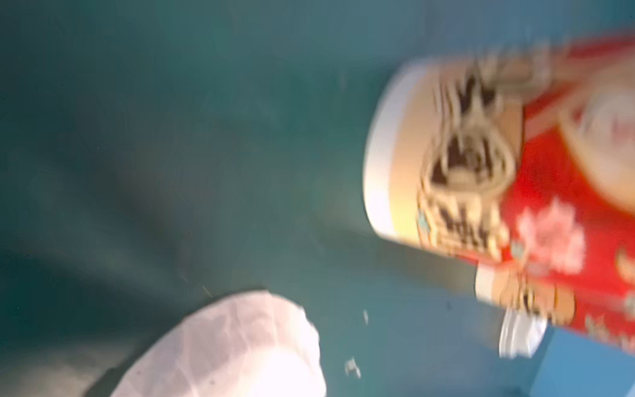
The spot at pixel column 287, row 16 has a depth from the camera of 109 millimetres.
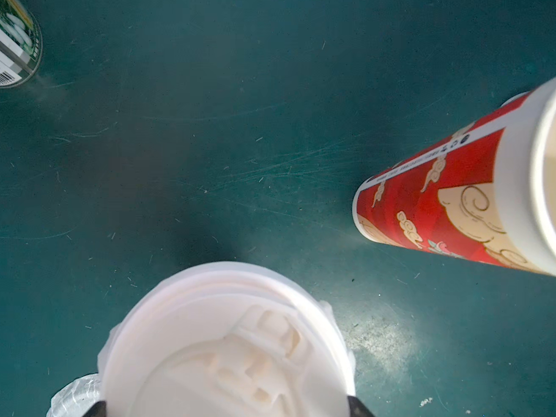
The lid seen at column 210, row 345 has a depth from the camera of 77 millimetres.
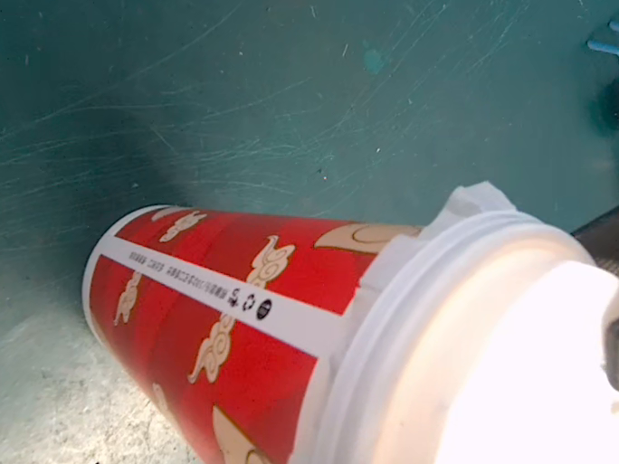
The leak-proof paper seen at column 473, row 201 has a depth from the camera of 117 millimetres.
